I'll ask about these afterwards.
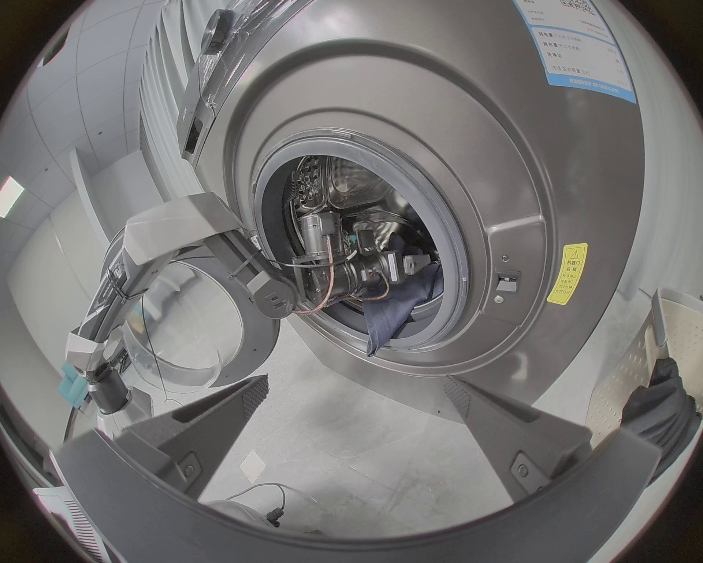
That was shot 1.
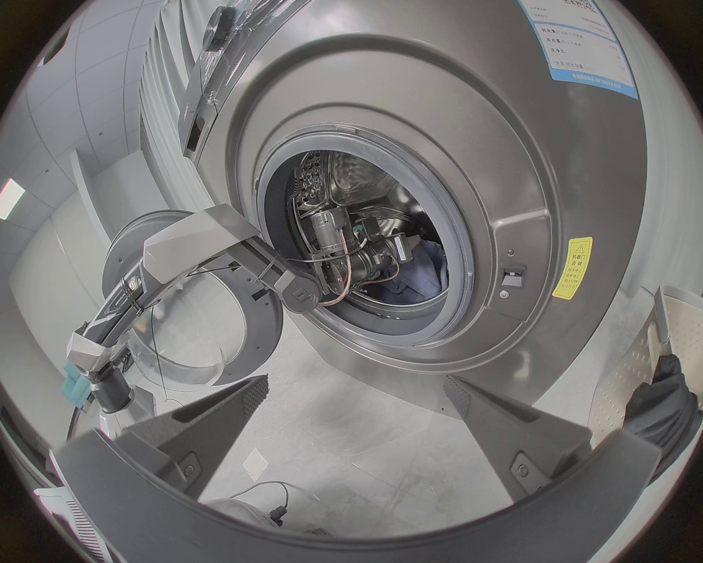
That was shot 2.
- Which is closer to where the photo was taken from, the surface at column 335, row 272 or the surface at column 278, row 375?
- the surface at column 335, row 272
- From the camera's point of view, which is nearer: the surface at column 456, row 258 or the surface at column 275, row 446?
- the surface at column 456, row 258
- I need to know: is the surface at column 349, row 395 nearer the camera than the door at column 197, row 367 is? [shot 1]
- no
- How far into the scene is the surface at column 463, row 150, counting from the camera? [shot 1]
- 3.7 in
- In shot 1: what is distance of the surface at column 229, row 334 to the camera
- 14.5 in
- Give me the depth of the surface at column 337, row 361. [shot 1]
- 20.5 in
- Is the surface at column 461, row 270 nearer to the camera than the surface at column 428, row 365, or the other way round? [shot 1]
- the surface at column 461, row 270
